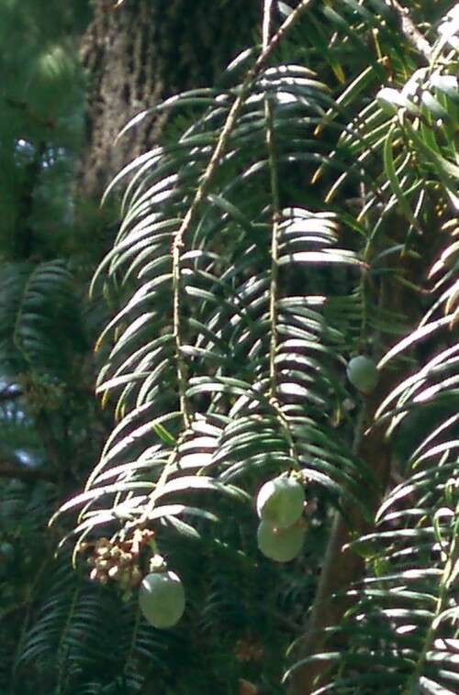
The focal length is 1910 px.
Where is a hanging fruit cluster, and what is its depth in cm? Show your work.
Position in the image: (281, 518)
Edge pixels: (279, 561), (283, 475)
Size in the image = sqrt((283 - 279)^2 + (561 - 475)^2) = 86 px
Physical size: about 3.6 cm
Distance from the camera = focal length * physical size / size in the image = 1910 * 3.6 / 86 = 80.0 cm
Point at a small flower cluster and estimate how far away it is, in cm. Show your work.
Position in the image: (118, 559)
Edge pixels: (91, 579), (153, 535)
Size in the image = sqrt((153 - 91)^2 + (579 - 535)^2) = 76 px
Physical size: about 3.3 cm
Distance from the camera = focal length * physical size / size in the image = 1910 * 3.3 / 76 = 82.9 cm
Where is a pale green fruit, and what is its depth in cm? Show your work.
Position in the image: (162, 599)
Edge pixels: (160, 572), (163, 627)
Size in the image = sqrt((163 - 160)^2 + (627 - 572)^2) = 55 px
Physical size: about 2.4 cm
Distance from the camera = focal length * physical size / size in the image = 1910 * 2.4 / 55 = 83.3 cm
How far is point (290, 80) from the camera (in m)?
0.977
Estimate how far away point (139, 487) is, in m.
0.847
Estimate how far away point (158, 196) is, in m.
0.977
